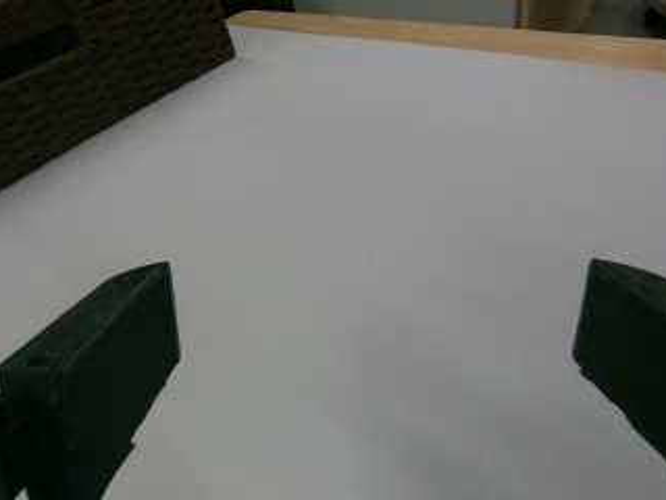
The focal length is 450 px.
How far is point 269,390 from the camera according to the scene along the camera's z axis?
0.198 metres

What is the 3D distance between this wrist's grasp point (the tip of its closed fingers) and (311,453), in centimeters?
9.7

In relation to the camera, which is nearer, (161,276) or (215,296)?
(161,276)

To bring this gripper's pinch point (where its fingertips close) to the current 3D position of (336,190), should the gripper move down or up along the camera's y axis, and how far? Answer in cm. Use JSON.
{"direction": "up", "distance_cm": 4.4}

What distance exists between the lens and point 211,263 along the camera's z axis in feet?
0.867

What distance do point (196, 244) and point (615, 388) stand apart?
0.241 m

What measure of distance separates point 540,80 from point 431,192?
0.480ft

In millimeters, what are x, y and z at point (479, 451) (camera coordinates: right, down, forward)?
(53, 72, 162)

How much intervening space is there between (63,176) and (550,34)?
0.459 m

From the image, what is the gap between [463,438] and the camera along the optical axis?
0.166m

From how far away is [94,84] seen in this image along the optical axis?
40.7cm

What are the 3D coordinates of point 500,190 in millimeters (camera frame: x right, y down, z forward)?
(96, -34, 257)

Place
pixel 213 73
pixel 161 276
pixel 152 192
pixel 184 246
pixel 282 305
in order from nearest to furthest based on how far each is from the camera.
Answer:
pixel 161 276, pixel 282 305, pixel 184 246, pixel 152 192, pixel 213 73

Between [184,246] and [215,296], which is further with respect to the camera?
[184,246]

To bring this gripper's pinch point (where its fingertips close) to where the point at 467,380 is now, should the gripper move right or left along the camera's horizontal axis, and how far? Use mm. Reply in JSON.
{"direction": "right", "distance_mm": 45}

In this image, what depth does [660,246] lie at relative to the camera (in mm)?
206

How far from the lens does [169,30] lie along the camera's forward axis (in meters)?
0.436

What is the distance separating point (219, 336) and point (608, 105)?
0.921 feet

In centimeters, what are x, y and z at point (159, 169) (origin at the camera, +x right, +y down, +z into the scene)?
(-13.7, -6.3, 35.7)

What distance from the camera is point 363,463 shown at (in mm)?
168

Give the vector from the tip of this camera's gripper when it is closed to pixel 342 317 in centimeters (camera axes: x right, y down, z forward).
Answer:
(-0.5, 2.6, 10.5)

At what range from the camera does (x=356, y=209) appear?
27.2 cm

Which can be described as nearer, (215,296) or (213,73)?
(215,296)

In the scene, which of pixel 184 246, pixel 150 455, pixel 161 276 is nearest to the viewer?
pixel 161 276

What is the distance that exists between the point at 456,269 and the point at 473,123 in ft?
0.441

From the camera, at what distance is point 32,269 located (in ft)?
0.977

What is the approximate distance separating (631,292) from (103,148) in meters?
0.426
